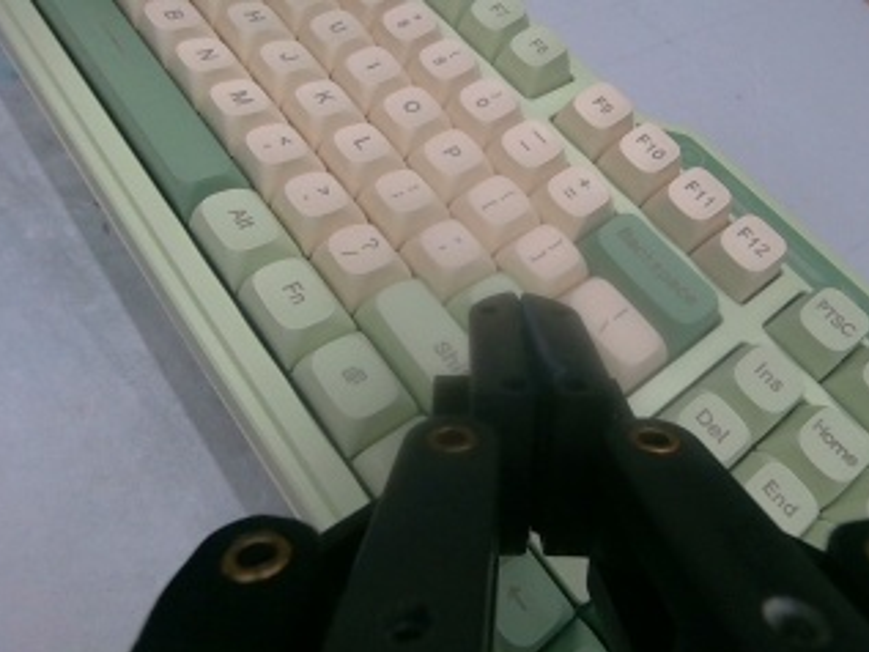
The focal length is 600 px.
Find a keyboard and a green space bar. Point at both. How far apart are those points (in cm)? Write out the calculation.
Keyboard: at (363, 163), depth ~ 15.0 cm
Green space bar: at (179, 149), depth ~ 14.3 cm
Offset in the image plane ~ 4.3 cm
Depth offset = 15.0 - 14.3 = 0.7 cm
Distance = sqrt(offset in the image plane**2 + depth offset**2) = sqrt(4.3**2 + 0.7**2) = 4.4 cm
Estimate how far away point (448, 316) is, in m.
0.133
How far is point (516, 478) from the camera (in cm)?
8.0
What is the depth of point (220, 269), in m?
0.135
